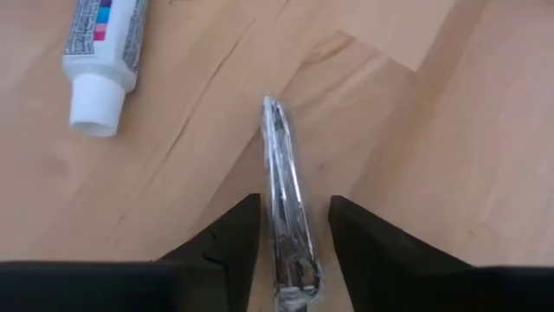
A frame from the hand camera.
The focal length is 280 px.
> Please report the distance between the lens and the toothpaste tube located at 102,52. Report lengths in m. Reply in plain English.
The toothpaste tube located at 102,52 sits about 0.096 metres away.
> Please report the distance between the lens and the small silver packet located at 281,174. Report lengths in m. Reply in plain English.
The small silver packet located at 281,174 sits about 0.097 metres away.
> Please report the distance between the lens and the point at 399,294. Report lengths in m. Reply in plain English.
The point at 399,294 sits about 0.059 metres away.
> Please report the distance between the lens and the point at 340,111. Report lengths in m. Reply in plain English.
The point at 340,111 sits about 0.107 metres away.
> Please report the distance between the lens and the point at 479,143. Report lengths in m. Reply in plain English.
The point at 479,143 sits about 0.112 metres away.
